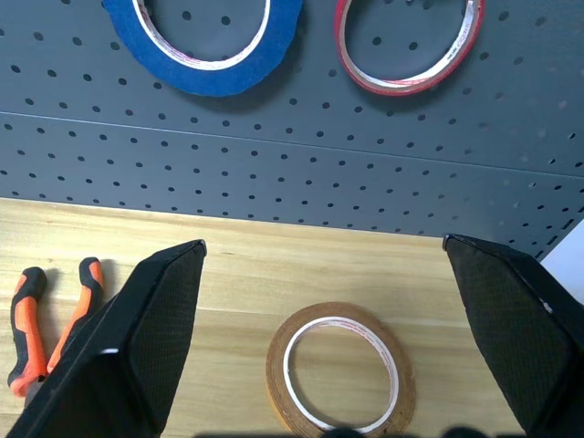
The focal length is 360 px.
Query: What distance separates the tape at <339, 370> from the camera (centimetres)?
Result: Depth: 25.4 centimetres.
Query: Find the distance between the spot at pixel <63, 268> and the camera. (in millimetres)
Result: It's roughly 287 millimetres from the lens.
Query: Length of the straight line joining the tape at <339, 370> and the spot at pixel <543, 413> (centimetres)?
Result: 20.1 centimetres or so.
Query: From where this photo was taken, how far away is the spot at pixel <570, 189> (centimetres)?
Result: Close to 31.8 centimetres.
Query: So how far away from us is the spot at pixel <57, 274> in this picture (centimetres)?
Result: Around 28.3 centimetres.
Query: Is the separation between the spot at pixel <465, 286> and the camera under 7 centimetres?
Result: no
